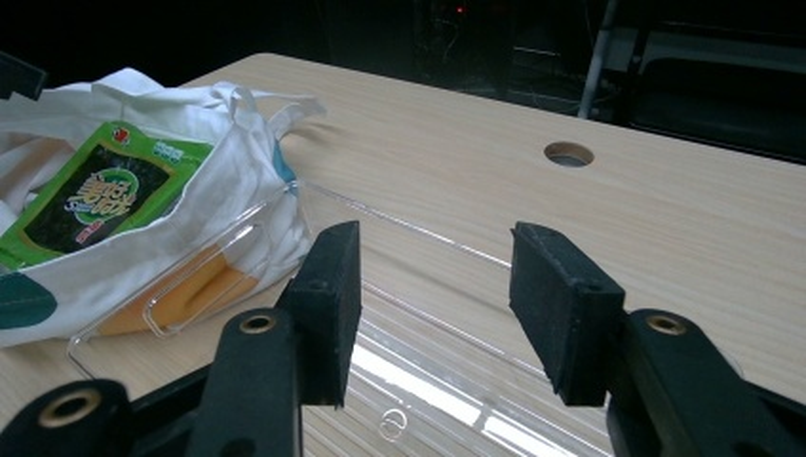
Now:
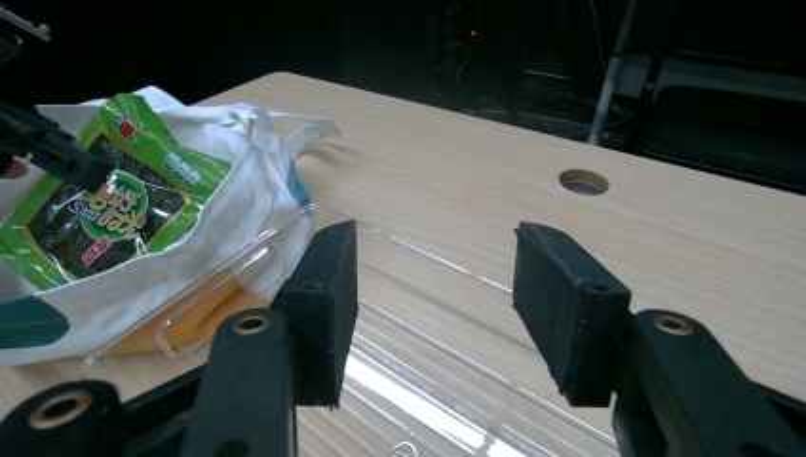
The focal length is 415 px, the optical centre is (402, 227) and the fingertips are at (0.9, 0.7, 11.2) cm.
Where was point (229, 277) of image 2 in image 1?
[215, 254]
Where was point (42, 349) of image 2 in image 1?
[30, 329]
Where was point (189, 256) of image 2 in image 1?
[175, 231]
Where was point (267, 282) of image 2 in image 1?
[254, 260]
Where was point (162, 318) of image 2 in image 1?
[149, 296]
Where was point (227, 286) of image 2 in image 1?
[214, 264]
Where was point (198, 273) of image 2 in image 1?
[185, 249]
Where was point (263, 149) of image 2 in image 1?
[247, 128]
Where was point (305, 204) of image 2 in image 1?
[289, 181]
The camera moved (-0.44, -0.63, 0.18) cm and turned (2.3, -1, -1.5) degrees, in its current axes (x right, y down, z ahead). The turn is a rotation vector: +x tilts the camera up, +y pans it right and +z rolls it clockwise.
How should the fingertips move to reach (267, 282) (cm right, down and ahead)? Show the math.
In image 1: (254, 260)
Lens distortion: small
Without the rotation = (254, 260) rotated by (-2.3, 1, 1.5) degrees = (261, 273)
Shift in y = 273 − 282 = -9 px, too small to triangulate
Depth ≈ 29.1 cm
Right of the camera = (x − centre x) × depth / focal length = (267 − 402) × 29.1 / 415 = -9.5 cm
Down from the camera = (y − centre y) × depth / focal length = (282 − 227) × 29.1 / 415 = 3.9 cm
Offset = (right, down, depth) − fingertips = (-9.5, 3.9, 29.1) − (0.9, 0.7, 11.2) = (-10.4, 3.2, 17.9) cm
If I closed now, would that point be between the fingertips? no
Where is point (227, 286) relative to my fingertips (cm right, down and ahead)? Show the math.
In image 1: (214, 264)
Lens distortion: small
Without the rotation = (214, 264) rotated by (-2.3, 1, 1.5) degrees = (221, 276)
Shift in y = 276 − 286 = -10 px
Pixels from centre = 276 − 227 = 49 px
Depth = (focal length × move down − pixels from centre × move ahead) / shift = (415 × (-0.63) − 49 × 0.18) / (-10) = (-261.45 − 8.82) / (-10) = -270.27 / (-10) = 27.0 cm
Right of the camera = (x − centre x) × depth / focal length = (227 − 402) × 27.0 / 415 = -11.4 cm
Down from the camera = (y − centre y) × depth / focal length = (286 − 227) × 27.0 / 415 = 3.8 cm
Offset = (right, down, depth) − fingertips = (-11.4, 3.8, 27.0) − (0.9, 0.7, 11.2) = (-12.3, 3.1, 15.8) cm
If I closed now, would that point be between the fingertips? no
